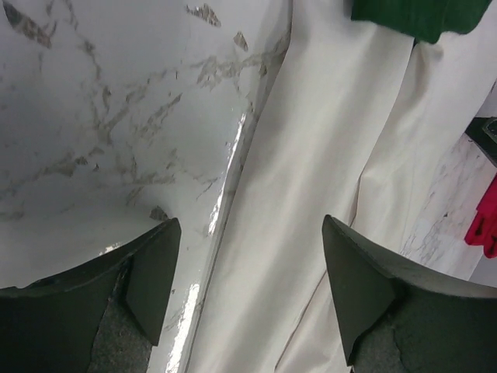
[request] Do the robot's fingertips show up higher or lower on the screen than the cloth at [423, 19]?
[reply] lower
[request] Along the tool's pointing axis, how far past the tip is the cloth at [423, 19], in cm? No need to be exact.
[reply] 9 cm
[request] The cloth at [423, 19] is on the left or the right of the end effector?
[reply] right
